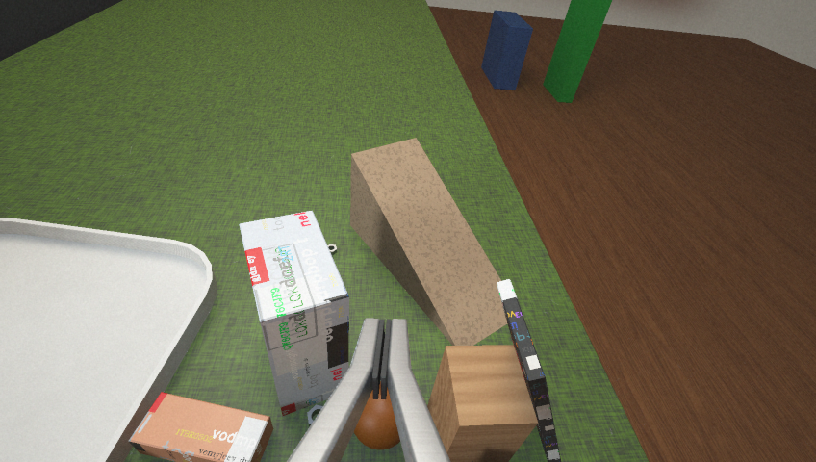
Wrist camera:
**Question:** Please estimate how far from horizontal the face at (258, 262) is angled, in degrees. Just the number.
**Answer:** 0

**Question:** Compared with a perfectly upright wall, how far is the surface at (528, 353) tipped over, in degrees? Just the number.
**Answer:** 66

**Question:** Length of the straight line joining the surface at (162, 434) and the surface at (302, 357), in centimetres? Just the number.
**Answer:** 9.4

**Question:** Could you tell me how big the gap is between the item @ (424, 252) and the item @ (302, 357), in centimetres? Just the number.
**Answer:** 7.6

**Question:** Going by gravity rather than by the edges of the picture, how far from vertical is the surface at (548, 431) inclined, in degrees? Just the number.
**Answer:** 1

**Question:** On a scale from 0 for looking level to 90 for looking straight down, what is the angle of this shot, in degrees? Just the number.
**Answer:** 41

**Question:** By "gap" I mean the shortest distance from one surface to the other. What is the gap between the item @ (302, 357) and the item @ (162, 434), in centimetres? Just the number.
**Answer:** 0.9

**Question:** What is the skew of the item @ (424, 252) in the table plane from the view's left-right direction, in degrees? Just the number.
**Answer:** 55

